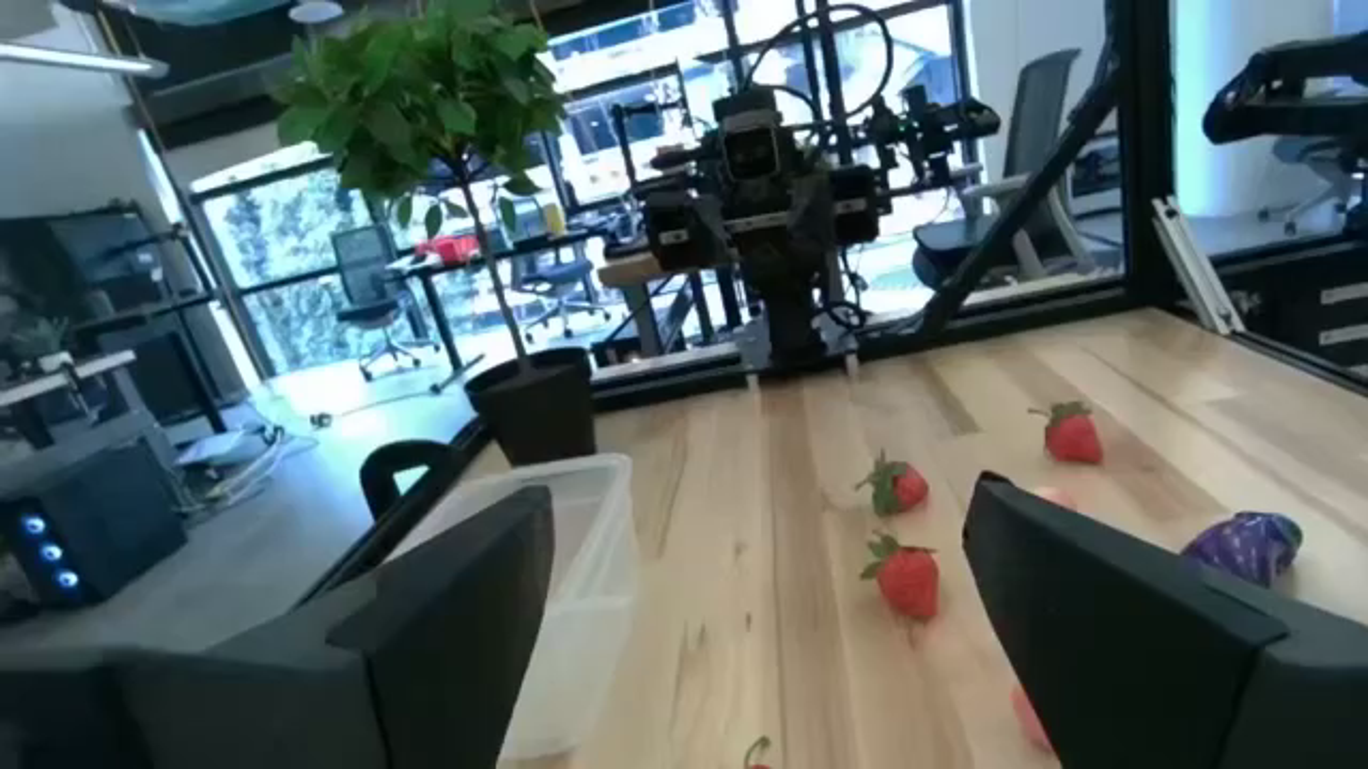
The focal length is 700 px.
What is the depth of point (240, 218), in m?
4.23
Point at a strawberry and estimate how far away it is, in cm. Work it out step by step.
Position in the image: (905, 569)
Edge pixels: (892, 605), (914, 547)
Apparent size = sqrt((914 - 892)^2 + (605 - 547)^2) = 62 px
True size: about 3.2 cm
Distance from the camera = focal length * true size / apparent size = 700 * 3.2 / 62 = 36.1 cm
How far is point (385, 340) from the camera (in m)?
4.56
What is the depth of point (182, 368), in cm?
378.1
